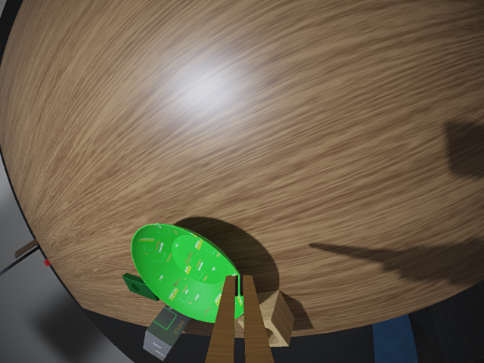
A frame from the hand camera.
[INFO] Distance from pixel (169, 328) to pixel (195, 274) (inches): 3.8
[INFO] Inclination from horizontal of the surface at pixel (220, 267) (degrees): 0
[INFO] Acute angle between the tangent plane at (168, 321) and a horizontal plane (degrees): 90
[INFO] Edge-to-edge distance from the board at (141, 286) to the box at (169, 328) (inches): 0.9
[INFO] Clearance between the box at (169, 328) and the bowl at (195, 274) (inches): 0.8
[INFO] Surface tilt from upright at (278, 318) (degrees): 0
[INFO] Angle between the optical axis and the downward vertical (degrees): 27
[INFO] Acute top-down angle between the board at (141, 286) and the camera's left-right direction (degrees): 8
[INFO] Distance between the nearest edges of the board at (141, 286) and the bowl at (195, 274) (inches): 2.6
